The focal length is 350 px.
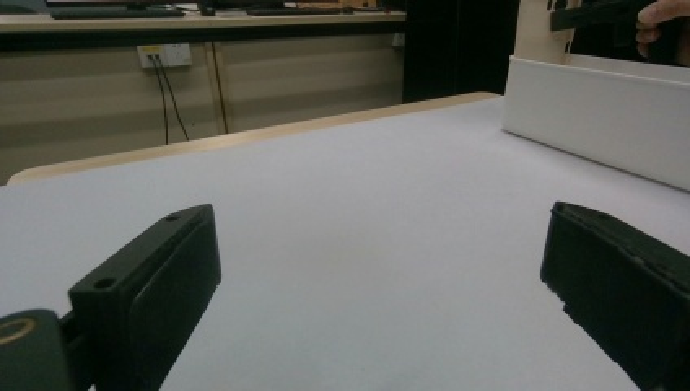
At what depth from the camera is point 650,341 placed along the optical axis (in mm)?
65

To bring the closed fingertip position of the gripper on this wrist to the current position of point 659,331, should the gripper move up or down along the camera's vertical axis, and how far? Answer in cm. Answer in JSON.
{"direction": "down", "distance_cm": 1.7}

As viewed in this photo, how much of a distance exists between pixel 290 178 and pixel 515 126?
0.300 metres

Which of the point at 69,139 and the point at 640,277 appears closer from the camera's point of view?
the point at 640,277

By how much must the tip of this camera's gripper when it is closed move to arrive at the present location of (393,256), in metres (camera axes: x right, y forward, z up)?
(0.024, 0.139, -0.036)

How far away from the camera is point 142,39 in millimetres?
931

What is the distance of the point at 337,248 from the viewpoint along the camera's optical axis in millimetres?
259

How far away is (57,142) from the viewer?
1204mm

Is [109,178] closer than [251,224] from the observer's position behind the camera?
No

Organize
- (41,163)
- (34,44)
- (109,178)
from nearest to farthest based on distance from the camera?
1. (109,178)
2. (34,44)
3. (41,163)

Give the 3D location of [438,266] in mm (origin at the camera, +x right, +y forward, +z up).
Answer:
(64, 245, -49)

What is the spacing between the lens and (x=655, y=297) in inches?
2.50

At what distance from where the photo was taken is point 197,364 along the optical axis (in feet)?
0.589

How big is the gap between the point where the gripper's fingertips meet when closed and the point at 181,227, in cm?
5.8

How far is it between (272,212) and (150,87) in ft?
4.077

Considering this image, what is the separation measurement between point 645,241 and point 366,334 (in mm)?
150

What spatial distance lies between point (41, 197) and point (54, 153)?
46.19 inches

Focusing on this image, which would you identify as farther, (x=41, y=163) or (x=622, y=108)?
(x=41, y=163)

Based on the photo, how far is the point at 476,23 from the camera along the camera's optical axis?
133.9 centimetres

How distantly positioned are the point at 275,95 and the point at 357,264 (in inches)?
57.44

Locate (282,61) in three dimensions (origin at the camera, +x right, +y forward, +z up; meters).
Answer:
(-0.274, 1.527, 0.584)

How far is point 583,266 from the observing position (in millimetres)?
80

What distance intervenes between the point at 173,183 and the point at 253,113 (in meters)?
1.293

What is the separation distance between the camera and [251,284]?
228mm

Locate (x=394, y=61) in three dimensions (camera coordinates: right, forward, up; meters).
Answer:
(0.257, 1.851, 0.708)

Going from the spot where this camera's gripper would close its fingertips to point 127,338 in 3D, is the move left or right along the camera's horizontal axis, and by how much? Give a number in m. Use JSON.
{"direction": "left", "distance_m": 0.046}

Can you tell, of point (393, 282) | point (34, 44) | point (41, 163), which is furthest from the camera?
point (41, 163)
